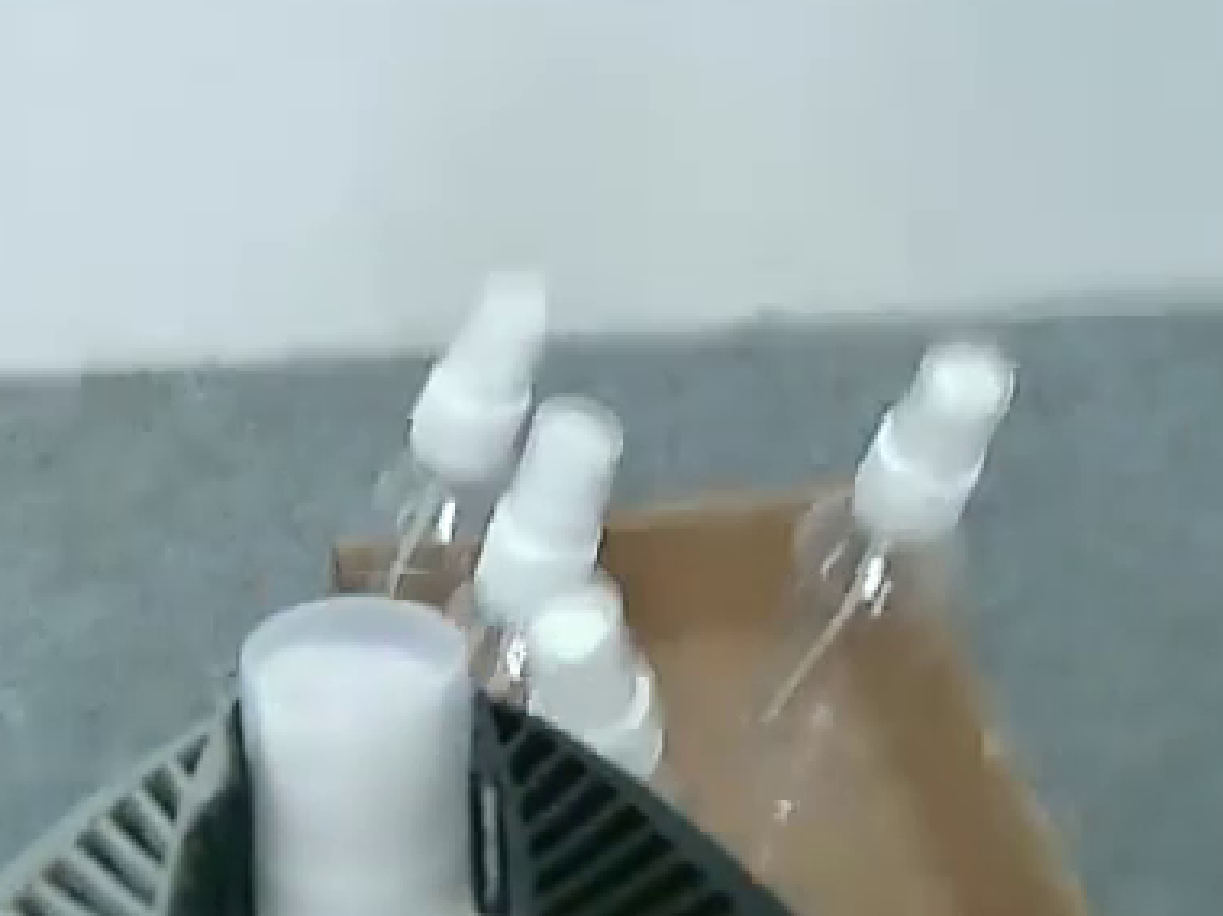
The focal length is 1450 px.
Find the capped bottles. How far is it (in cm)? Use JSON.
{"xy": [546, 524], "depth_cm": 29.3}
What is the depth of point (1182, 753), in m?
0.422
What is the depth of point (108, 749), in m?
0.420
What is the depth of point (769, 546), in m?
0.417
